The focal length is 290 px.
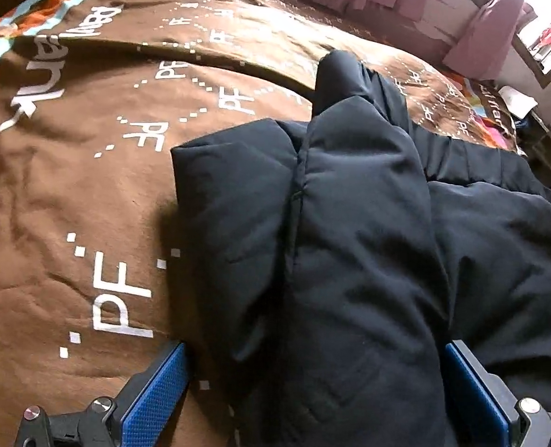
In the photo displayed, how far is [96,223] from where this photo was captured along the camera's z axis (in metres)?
0.11

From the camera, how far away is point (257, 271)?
0.09 meters

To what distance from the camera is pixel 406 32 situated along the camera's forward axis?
93.3cm

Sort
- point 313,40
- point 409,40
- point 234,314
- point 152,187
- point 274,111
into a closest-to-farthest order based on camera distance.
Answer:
point 234,314 → point 152,187 → point 274,111 → point 313,40 → point 409,40

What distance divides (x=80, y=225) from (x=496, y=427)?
170 mm

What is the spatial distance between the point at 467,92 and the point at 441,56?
210mm

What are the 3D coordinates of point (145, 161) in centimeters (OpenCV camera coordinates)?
(-6.9, -3.4, 14.0)

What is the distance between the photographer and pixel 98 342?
0.283ft

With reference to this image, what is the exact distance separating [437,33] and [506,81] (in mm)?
614

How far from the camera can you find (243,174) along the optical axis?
0.10 m

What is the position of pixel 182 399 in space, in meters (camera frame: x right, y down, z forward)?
(-0.036, 0.063, 0.088)

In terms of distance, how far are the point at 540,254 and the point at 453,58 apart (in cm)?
137.2

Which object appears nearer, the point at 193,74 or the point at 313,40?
the point at 193,74

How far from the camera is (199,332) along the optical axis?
10.5 cm

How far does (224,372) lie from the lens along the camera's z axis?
0.09m

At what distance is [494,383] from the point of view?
6.1cm

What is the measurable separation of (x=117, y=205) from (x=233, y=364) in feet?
0.29

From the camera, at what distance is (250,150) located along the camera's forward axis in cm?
11.2

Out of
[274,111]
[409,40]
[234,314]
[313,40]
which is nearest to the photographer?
[234,314]

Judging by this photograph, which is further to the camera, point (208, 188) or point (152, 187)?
point (152, 187)

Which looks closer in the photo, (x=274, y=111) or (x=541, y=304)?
(x=541, y=304)

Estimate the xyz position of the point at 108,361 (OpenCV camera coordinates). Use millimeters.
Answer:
(-63, 47, 84)

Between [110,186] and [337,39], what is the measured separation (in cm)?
45.3
